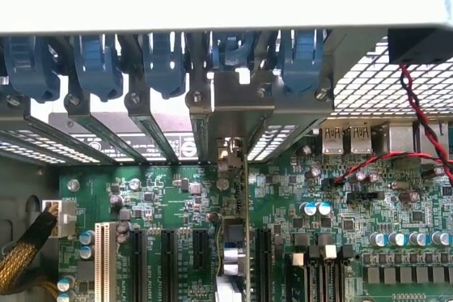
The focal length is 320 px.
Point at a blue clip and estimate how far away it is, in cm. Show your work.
Location: (163, 61)
Edge pixels: (144, 67), (183, 63)
Size in pixels = sqrt((183 - 144)^2 + (67 - 63)^2) = 39 px
Actual size: about 1.1 cm
Distance from the camera = focal length * actual size / size in pixels = 320 * 1.1 / 39 = 9.0 cm
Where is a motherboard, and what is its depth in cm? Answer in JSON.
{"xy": [400, 198], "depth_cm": 21.0}
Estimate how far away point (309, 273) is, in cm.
20.4
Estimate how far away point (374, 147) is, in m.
0.201
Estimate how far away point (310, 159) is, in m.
0.213
